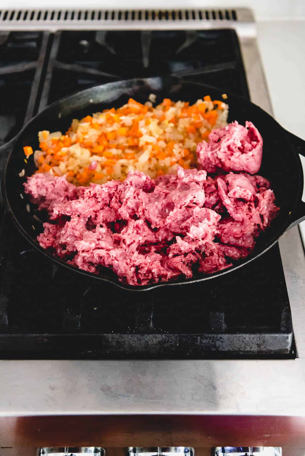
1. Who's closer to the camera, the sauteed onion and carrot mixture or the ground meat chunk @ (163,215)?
the ground meat chunk
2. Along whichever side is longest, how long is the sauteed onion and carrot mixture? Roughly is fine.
0.22 m
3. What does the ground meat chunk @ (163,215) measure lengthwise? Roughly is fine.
0.23 m
